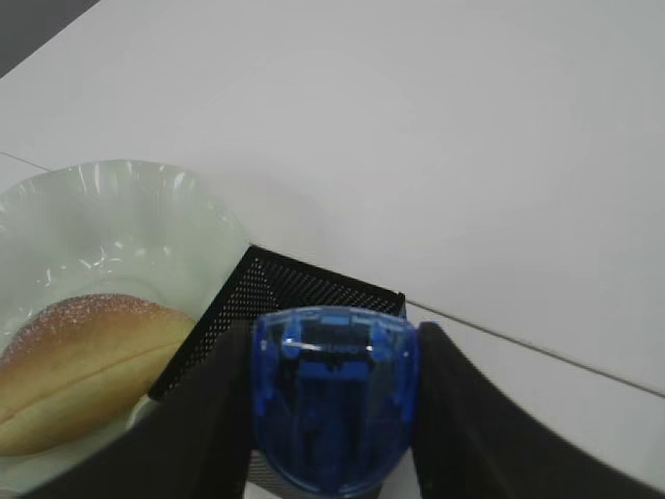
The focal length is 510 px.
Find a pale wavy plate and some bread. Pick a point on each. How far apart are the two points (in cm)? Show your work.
Pale wavy plate: at (115, 208), depth ≈ 36.0 cm
Bread: at (78, 359), depth ≈ 25.7 cm
Gap across the image ≈ 8.4 cm
Depth gap = 36.0 - 25.7 = 10.3 cm
Straight-line distance = √(gap across the image² + depth gap²) = √(8.4² + 10.3²) = 13.3 cm
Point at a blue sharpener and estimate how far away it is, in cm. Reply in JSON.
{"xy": [335, 399], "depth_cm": 10.5}
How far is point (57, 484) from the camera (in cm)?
6.2
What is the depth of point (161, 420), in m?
0.078
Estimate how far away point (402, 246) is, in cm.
34.0
